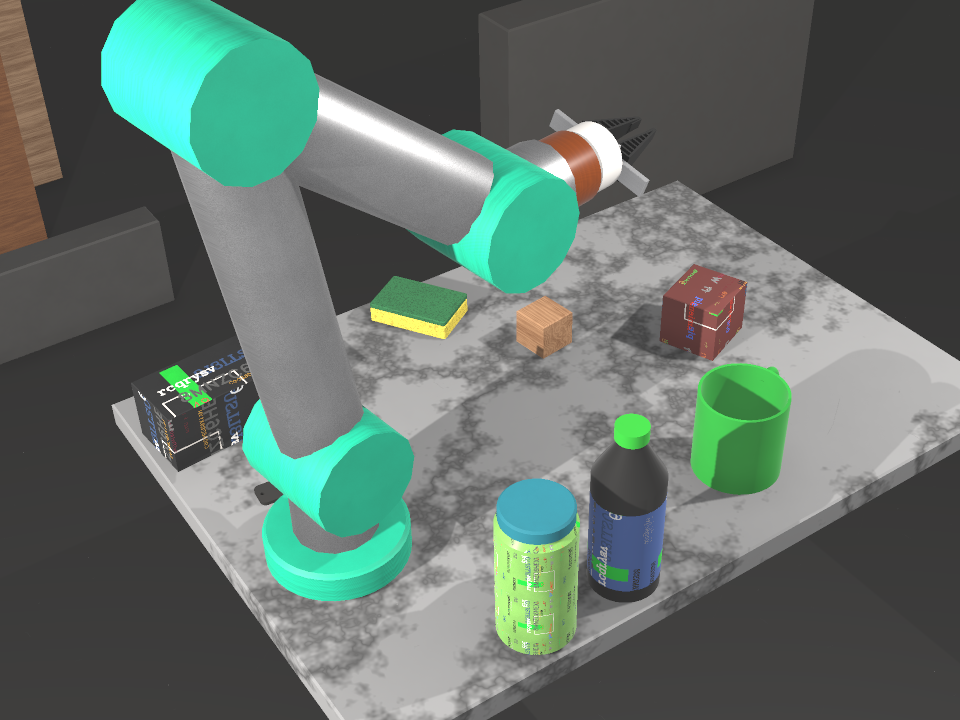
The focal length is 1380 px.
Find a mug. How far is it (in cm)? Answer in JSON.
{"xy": [736, 442], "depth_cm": 128.9}
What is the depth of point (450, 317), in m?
1.528
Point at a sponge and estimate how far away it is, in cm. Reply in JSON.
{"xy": [419, 307], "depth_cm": 153.9}
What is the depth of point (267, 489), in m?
1.343
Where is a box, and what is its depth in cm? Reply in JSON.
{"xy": [197, 404], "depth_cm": 134.6}
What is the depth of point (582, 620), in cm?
121.0
